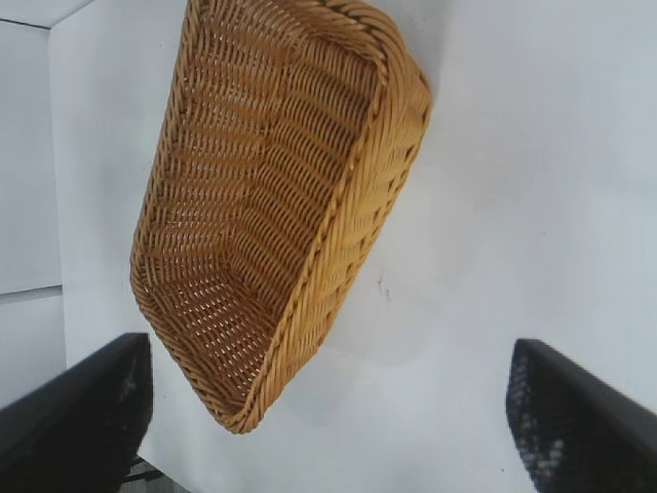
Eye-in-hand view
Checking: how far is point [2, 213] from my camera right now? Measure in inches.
~26.2in.

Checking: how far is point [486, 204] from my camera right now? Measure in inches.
~12.1in.

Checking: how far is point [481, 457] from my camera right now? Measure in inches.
~12.5in.

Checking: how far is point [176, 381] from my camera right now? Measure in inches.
~20.9in.

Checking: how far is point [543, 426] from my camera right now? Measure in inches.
~4.1in.

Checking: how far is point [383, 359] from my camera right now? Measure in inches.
~14.2in.

